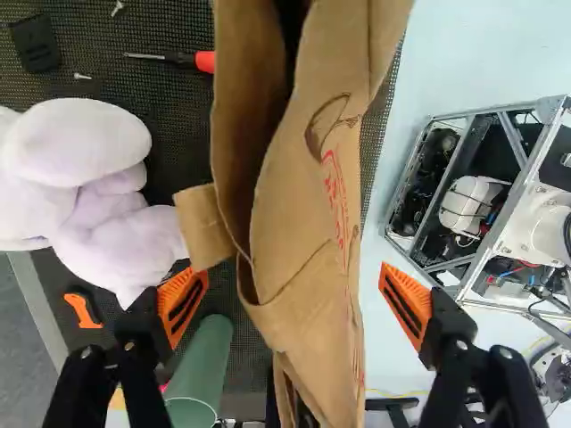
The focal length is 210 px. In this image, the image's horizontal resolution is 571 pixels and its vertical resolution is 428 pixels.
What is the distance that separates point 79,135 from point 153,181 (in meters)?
0.148

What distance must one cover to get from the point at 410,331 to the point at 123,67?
17.92 inches

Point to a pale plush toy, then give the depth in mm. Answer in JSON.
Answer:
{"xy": [94, 178], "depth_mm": 212}

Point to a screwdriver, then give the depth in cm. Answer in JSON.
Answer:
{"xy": [203, 61], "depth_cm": 28.6}

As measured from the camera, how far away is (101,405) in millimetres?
95

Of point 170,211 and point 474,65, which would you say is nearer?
point 170,211

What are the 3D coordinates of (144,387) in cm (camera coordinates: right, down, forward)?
(-6.2, 6.9, 8.7)

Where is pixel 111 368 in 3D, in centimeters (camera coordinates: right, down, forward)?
(-9.0, 7.3, 10.2)

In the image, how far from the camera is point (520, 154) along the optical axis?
1.610ft

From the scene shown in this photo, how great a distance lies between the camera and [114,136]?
23.0 centimetres

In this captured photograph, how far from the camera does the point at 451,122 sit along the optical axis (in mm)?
920

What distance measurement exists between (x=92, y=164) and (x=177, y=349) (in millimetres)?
442

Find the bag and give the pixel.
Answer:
(309,223)

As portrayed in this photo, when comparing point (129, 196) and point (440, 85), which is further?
point (440, 85)

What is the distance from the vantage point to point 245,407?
55.3cm

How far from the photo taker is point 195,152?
339mm

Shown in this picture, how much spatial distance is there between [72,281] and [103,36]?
424 millimetres

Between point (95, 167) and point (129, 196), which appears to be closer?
point (95, 167)

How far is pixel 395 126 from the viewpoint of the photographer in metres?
0.937

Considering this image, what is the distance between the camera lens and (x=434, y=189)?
906 millimetres
